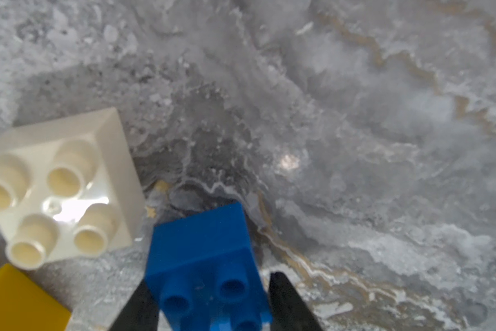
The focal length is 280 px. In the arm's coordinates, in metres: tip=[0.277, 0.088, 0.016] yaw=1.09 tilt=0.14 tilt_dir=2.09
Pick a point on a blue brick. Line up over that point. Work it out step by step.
Blue brick: pixel (203, 280)
Spot straight below the gripper: (219, 290)
Offset right in the image ≈ -0.006 m
Offset up in the image ≈ 0.015 m
Image right, in the arm's axes = (cos(yaw), sin(yaw)) = (cos(1.09), sin(1.09)) = (0.462, 0.887)
Image up, in the arm's axes = (-sin(yaw), cos(yaw)) = (-0.887, 0.462)
Move = offset right * image right + offset up * image up = -0.006 * (0.462, 0.887) + 0.015 * (-0.887, 0.462) = (-0.016, 0.002) m
Target = tip + move = (0.277, 0.088) + (-0.016, 0.002) = (0.261, 0.090) m
Length of the move = sqrt((-0.016)^2 + 0.002^2) = 0.016 m
Lined up before moving (within 0.02 m)? 0.016 < 0.02, so yes
